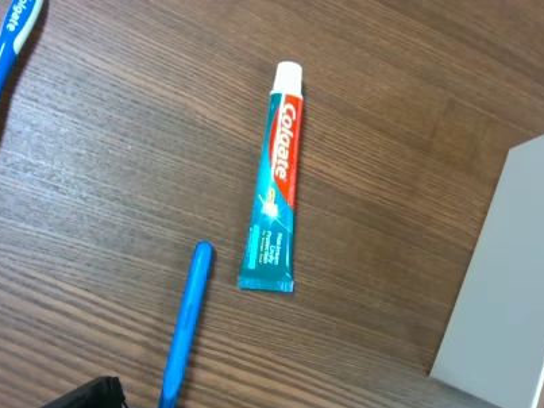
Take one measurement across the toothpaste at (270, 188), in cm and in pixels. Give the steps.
Actual size ≈ 13.6 cm
Opposite edges: (266, 290), (276, 74)
Apparent size = √((276 - 266)² + (290 - 74)²) = 216 px
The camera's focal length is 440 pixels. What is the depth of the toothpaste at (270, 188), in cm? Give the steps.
Depth = focal length × actual size / apparent size = 440 × 13.6 / 216 = 27.7 cm
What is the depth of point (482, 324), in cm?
27.2
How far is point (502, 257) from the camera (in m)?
0.28
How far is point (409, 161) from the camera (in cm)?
31.5
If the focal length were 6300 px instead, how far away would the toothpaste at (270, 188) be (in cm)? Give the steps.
Depth = focal length × actual size / apparent size = 6300 × 13.6 / 216 = 396.7 cm
